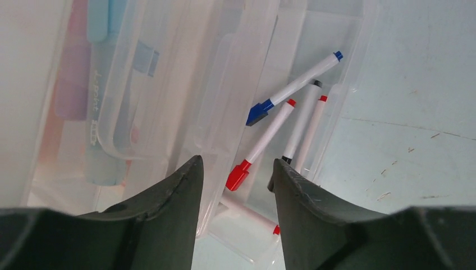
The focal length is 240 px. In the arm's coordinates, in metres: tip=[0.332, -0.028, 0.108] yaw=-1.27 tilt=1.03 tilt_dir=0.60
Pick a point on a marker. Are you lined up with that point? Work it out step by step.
Marker: at (238, 174)
Where the gripper would land if it went straight down: (281, 160)
Offset right in the image ≈ -0.038 m
Offset up in the image ≈ -0.013 m
Image right, in the arm's axes = (cos(yaw), sin(yaw)) = (cos(-1.27), sin(-1.27)) = (0.296, -0.955)
Image up, in the arm's axes = (-sin(yaw), cos(yaw)) = (0.955, 0.296)
Move = offset right × image right + offset up × image up = -0.038 × (0.296, -0.955) + (-0.013) × (0.955, 0.296) = (-0.024, 0.032) m
Goal = tip + move = (0.332, -0.028) + (-0.024, 0.032) = (0.308, 0.004) m
Distance to move = √((-0.024)² + 0.032²) = 0.040 m
Lined up (within 0.02 m)? 0.040 ≥ 0.02, so no
